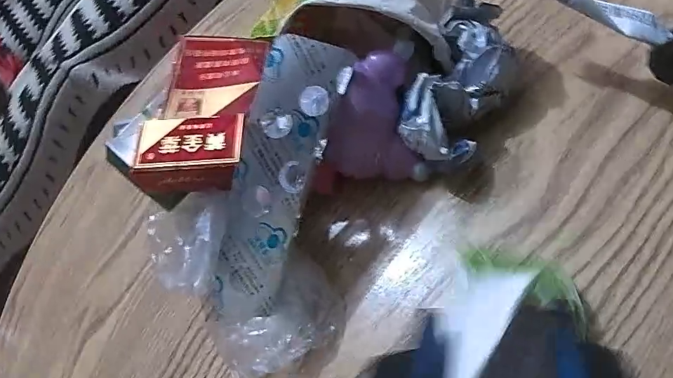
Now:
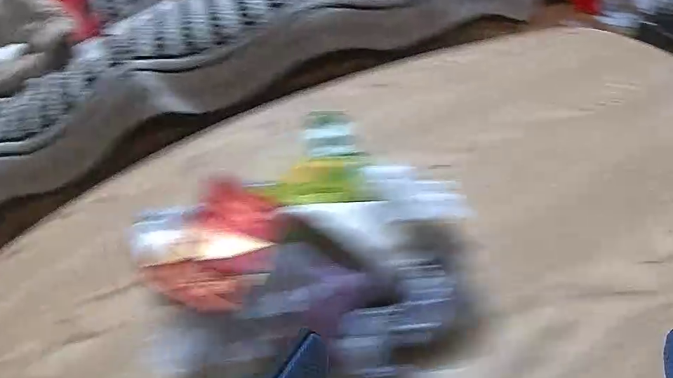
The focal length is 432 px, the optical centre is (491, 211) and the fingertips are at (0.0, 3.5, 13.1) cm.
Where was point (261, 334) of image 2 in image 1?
[280, 167]
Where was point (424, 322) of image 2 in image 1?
[490, 77]
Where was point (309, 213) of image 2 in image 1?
[308, 2]
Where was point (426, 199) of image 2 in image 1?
out of view
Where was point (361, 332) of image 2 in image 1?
[423, 107]
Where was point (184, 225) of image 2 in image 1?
[165, 96]
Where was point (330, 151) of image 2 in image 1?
out of view
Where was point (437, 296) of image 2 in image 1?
[490, 43]
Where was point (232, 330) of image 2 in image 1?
[247, 181]
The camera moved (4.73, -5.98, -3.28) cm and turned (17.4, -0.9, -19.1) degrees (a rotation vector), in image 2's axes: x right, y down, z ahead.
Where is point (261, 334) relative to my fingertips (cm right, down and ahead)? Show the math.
In image 1: (280, 167)
Lens distortion: too large to triangulate
Depth: about 18.7 cm
Right of the camera: about -11.4 cm
Down from the camera: about 6.1 cm
From the fingertips = (right, down, depth) - fingertips = (-11.4, 6.1, 18.7) - (0.0, 3.5, 13.1) = (-11.4, 2.6, 5.6) cm
Between the fingers? no
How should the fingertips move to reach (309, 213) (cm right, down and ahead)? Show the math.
In image 1: (308, 2)
Lens distortion: too large to triangulate
Depth: about 21.5 cm
Right of the camera: about -9.7 cm
Down from the camera: about 0.1 cm
From the fingertips = (right, down, depth) - fingertips = (-9.7, 0.1, 21.5) - (0.0, 3.5, 13.1) = (-9.7, -3.4, 8.4) cm
Between the fingers? no
